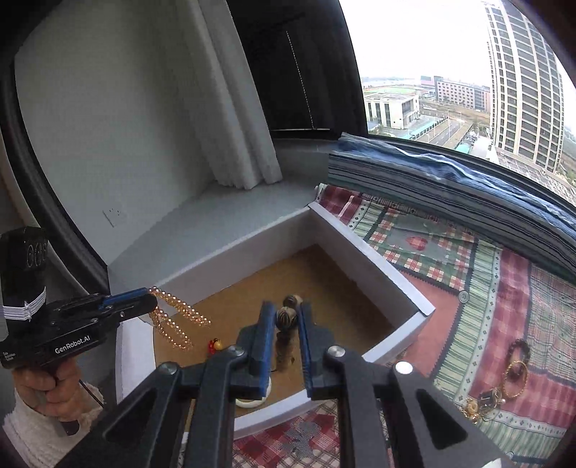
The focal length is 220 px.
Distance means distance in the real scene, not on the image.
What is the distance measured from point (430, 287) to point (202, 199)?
2.827 ft

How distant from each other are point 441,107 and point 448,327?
0.560 m

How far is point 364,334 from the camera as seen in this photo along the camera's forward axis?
1.068 feet

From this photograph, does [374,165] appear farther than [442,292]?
Yes

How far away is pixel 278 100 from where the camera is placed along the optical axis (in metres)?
0.746

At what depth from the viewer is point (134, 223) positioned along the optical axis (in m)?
0.788

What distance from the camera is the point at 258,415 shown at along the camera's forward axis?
194 mm

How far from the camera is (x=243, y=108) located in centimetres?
61.4

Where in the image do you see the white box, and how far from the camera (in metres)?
(374,268), 0.307 metres

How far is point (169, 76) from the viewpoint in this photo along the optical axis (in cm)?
62.3

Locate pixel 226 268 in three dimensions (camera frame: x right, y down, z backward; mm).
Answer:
(-119, 41, -442)

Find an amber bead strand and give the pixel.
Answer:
[177,327]

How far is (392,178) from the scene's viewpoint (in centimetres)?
49.9

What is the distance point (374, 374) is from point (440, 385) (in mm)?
305

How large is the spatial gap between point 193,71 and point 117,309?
0.794 m

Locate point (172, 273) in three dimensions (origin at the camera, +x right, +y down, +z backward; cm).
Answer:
(-32.4, 7.0, -58.1)

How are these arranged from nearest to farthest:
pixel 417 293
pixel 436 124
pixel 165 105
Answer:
pixel 417 293 < pixel 436 124 < pixel 165 105

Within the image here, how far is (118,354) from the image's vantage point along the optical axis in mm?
282

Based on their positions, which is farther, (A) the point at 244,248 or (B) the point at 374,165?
(B) the point at 374,165
